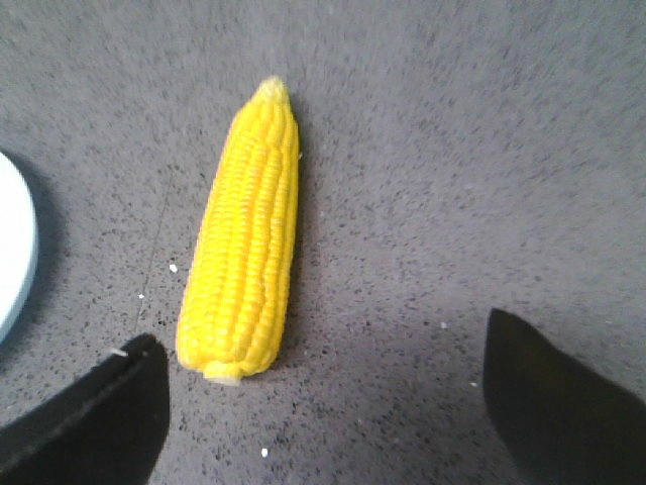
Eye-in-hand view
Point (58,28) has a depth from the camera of 374 mm.
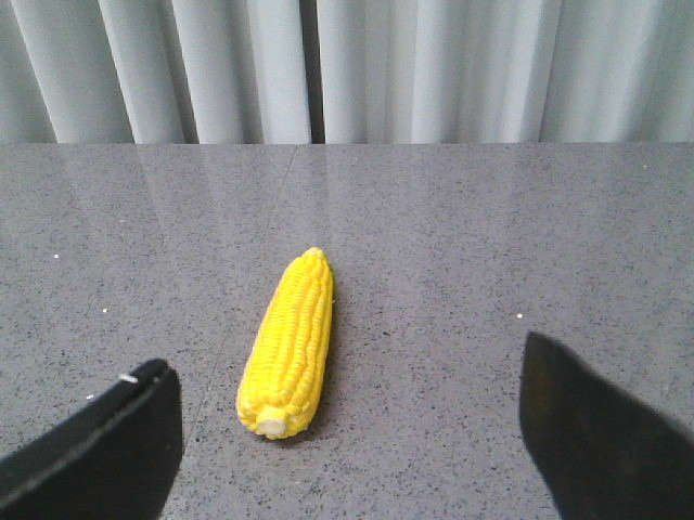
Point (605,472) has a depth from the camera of 85 mm.
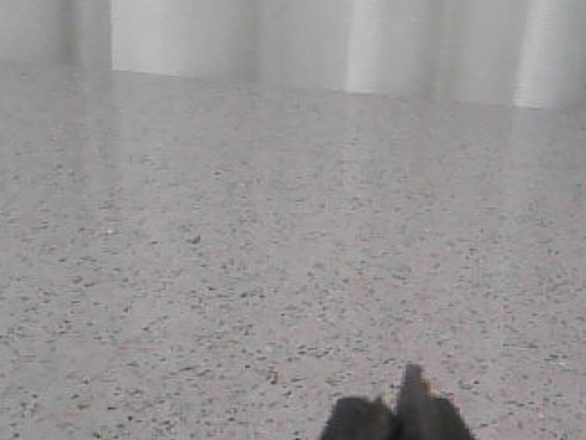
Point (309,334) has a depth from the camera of 325 mm.
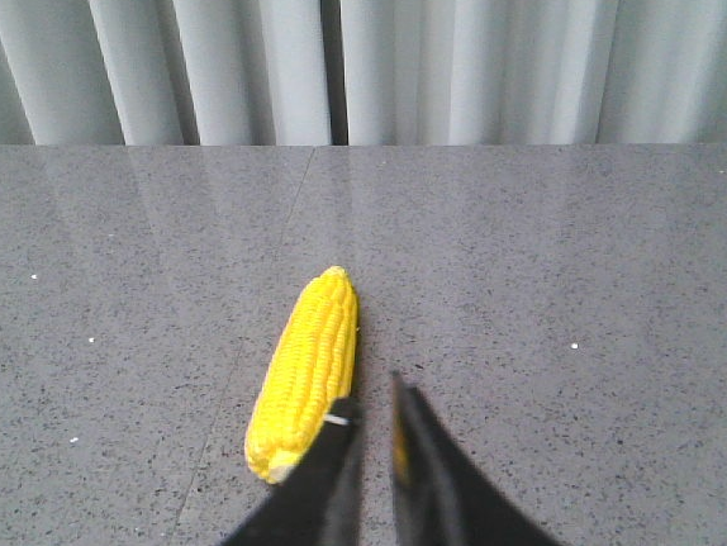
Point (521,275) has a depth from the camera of 490 mm.
